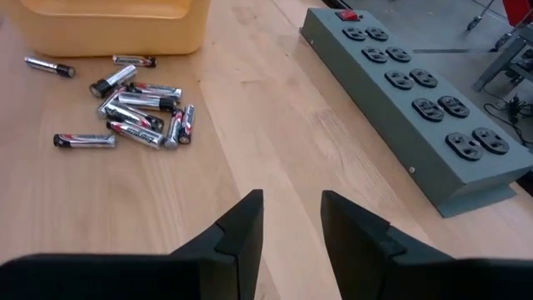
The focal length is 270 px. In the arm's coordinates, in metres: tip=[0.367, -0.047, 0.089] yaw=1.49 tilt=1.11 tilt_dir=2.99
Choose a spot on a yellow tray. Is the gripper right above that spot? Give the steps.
Yellow tray: pixel (69, 27)
Where the gripper would land: (262, 277)
Offset right in the picture ≈ -0.198 m
Offset up in the picture ≈ 0.198 m
Picture right, in the arm's axes = (cos(yaw), sin(yaw)) = (cos(1.49), sin(1.49)) = (0.081, 0.997)
Picture up, in the arm's axes = (-sin(yaw), cos(yaw)) = (-0.997, 0.081)
Move = offset right × picture right + offset up × picture up = -0.198 × (0.081, 0.997) + 0.198 × (-0.997, 0.081) = (-0.213, -0.181) m
New position = tip + move = (0.367, -0.047) + (-0.213, -0.181) = (0.154, -0.228) m
Length of the move = √((-0.213)² + (-0.181)²) = 0.280 m
Lined up (within 0.02 m)? 0.280 ≥ 0.02, so no
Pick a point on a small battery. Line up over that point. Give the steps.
Small battery: pixel (146, 137)
Where the gripper would land: (262, 277)
Offset right in the picture ≈ -0.102 m
Offset up in the picture ≈ 0.099 m
Picture right, in the arm's axes = (cos(yaw), sin(yaw)) = (cos(1.49), sin(1.49)) = (0.081, 0.997)
Picture up, in the arm's axes = (-sin(yaw), cos(yaw)) = (-0.997, 0.081)
Move = offset right × picture right + offset up × picture up = -0.102 × (0.081, 0.997) + 0.099 × (-0.997, 0.081) = (-0.107, -0.094) m
New position = tip + move = (0.367, -0.047) + (-0.107, -0.094) = (0.260, -0.141) m
Length of the move = √((-0.107)² + (-0.094)²) = 0.142 m
Already lined up (within 0.02 m)? 0.142 ≥ 0.02, so no
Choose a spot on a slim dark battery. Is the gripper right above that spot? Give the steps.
Slim dark battery: pixel (186, 130)
Where the gripper would land: (262, 277)
Offset right in the picture ≈ -0.073 m
Offset up in the picture ≈ 0.114 m
Picture right, in the arm's axes = (cos(yaw), sin(yaw)) = (cos(1.49), sin(1.49)) = (0.081, 0.997)
Picture up, in the arm's axes = (-sin(yaw), cos(yaw)) = (-0.997, 0.081)
Move = offset right × picture right + offset up × picture up = -0.073 × (0.081, 0.997) + 0.114 × (-0.997, 0.081) = (-0.120, -0.064) m
New position = tip + move = (0.367, -0.047) + (-0.120, -0.064) = (0.247, -0.111) m
Length of the move = √((-0.120)² + (-0.064)²) = 0.136 m
Lined up (within 0.02 m)? 0.136 ≥ 0.02, so no
